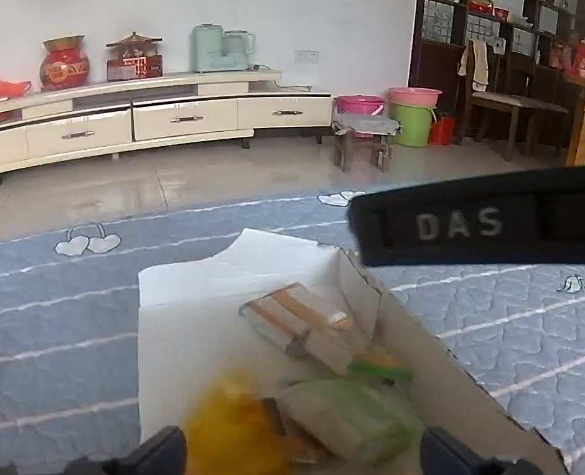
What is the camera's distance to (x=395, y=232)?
11.6 cm

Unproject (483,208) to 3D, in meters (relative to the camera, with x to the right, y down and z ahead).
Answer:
(0.043, -0.008, 0.100)

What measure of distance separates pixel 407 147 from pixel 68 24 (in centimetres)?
218.8

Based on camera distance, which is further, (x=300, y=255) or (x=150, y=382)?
(x=300, y=255)

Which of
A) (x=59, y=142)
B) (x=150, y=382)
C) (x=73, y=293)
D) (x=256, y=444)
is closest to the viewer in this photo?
(x=256, y=444)

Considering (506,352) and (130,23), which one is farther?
(130,23)

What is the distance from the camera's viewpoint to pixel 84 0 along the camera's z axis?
218.6cm

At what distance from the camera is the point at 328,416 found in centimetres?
21.5

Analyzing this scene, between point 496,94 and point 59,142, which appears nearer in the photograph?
point 59,142

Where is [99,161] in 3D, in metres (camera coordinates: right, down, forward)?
(-1.100, -0.472, 2.494)

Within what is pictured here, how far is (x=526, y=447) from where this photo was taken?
170 mm

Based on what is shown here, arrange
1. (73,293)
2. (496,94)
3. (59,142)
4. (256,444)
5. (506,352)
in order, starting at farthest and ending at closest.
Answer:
(496,94) > (59,142) > (73,293) > (506,352) > (256,444)

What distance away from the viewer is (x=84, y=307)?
348 mm

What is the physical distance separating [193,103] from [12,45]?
114.8 cm

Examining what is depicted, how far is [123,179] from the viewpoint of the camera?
2198 mm

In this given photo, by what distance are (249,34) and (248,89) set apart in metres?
0.345

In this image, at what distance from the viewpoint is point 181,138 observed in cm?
248.9

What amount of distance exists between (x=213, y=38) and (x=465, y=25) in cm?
190.1

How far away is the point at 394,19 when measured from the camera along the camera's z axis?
2.887 metres

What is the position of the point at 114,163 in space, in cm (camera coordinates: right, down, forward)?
(-97.6, -43.7, 243.2)

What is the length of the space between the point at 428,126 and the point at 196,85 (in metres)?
1.478

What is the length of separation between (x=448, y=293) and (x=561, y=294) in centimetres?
12.9

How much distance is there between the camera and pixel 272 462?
20.2cm
